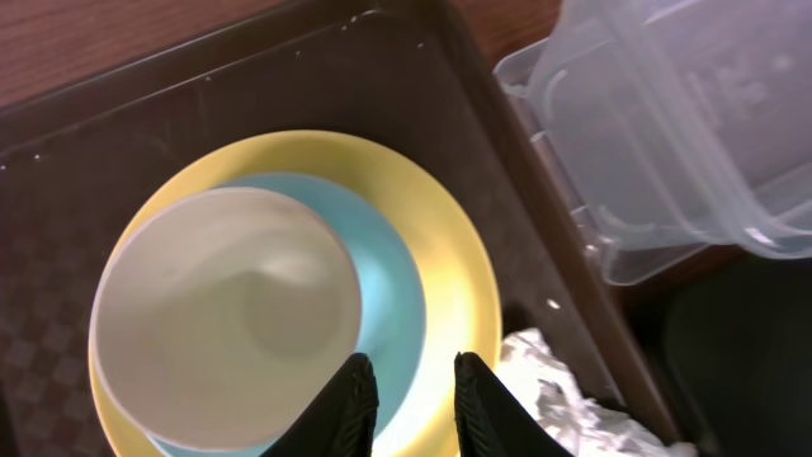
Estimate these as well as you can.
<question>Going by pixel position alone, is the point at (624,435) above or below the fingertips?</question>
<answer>In the picture, the point at (624,435) is below the fingertips.</answer>
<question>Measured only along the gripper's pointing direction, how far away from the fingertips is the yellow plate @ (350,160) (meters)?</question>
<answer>The remaining forward travel before the fingers are even with the yellow plate @ (350,160) is 0.128 m.</answer>
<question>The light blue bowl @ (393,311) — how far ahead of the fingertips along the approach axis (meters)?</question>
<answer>In the gripper's forward direction, the gap from the tips to the light blue bowl @ (393,311) measures 0.063 m.</answer>
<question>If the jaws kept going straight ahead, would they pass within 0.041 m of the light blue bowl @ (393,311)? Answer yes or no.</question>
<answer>yes</answer>
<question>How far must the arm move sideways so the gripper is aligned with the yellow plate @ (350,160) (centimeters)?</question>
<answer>The lateral offset of the yellow plate @ (350,160) from the gripper fingertips is 2.9 cm left.</answer>
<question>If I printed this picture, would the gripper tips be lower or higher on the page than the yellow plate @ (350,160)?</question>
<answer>The gripper tips are lower in the picture.</answer>
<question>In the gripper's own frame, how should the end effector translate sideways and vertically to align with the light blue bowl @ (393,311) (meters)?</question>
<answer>The sideways and vertical offset from the gripper's axis to the light blue bowl @ (393,311) is 0.005 m left and 0.030 m down.</answer>
